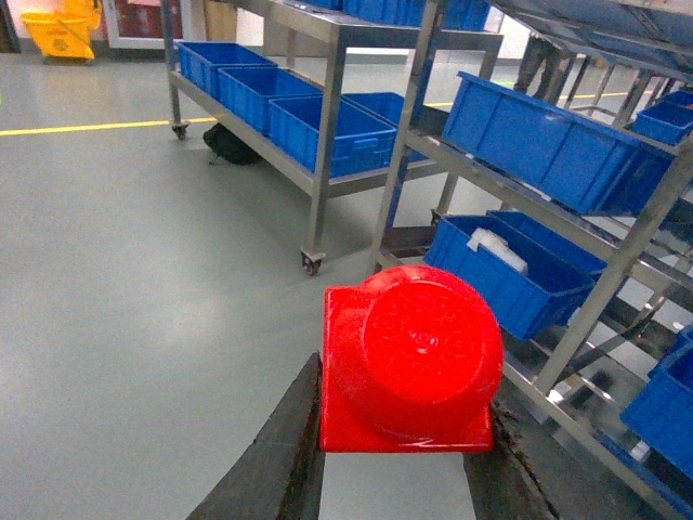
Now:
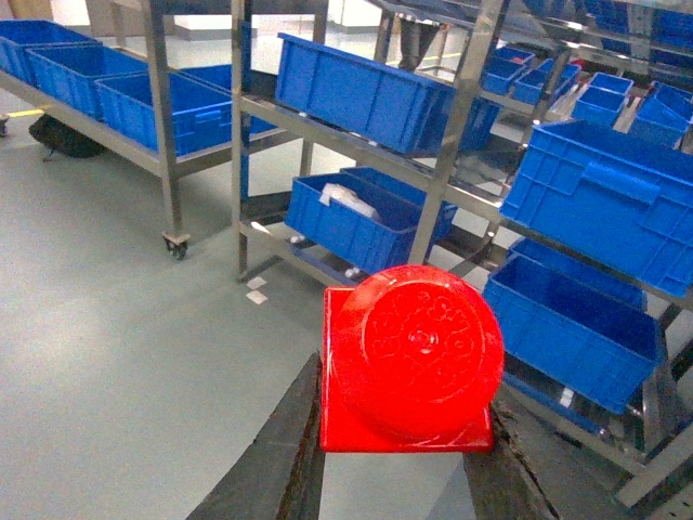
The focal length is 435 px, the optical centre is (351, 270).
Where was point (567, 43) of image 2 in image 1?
out of view
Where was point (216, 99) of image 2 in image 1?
[374, 126]
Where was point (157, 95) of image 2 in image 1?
[325, 120]
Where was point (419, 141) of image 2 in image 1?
[603, 202]
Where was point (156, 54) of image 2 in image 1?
[333, 83]
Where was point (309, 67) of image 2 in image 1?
[486, 109]
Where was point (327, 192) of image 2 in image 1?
[477, 237]
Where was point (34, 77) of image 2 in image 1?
[218, 92]
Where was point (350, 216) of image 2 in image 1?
[498, 266]
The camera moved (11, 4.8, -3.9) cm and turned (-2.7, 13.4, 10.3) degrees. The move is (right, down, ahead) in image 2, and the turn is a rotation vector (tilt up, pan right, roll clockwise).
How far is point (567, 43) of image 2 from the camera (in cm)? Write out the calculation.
Same point in image 1: out of view, so can't triangulate
Depth ≈ 114.4 cm
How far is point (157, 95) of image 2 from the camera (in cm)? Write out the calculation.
Same point in image 1: (325, 120)
Lens distortion: small
Without the rotation = (325, 120) rotated by (2.7, -13.4, -10.3) degrees = (188, 106)
Parallax in x = 188 − 157 = 31 px
Pixels from centre = 188 − 351 = -163 px
Depth = (focal length × move right − pixels from centre × move ahead) ÷ parallax = (435 × 11 − (-163) × (-3.9)) ÷ 31 = (4785 − 635.7) ÷ 31 = 4149.3 ÷ 31 = 133.8 cm
